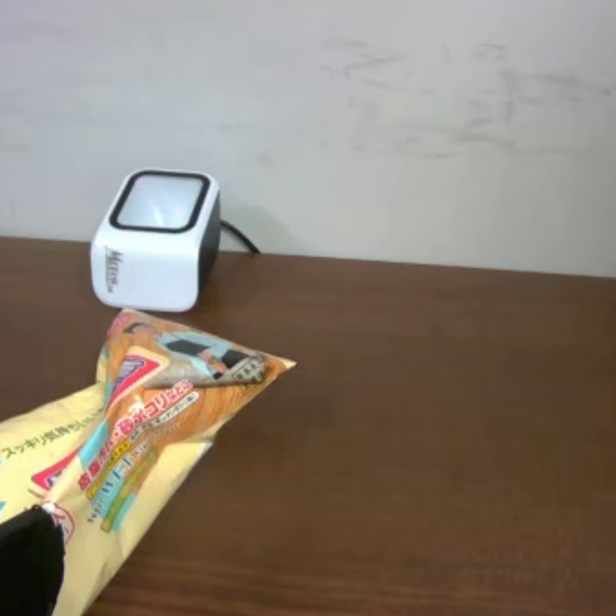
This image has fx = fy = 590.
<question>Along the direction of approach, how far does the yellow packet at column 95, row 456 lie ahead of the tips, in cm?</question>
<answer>16.0 cm.</answer>
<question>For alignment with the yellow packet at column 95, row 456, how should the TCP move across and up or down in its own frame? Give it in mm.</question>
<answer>120 mm to the left, 104 mm down.</answer>
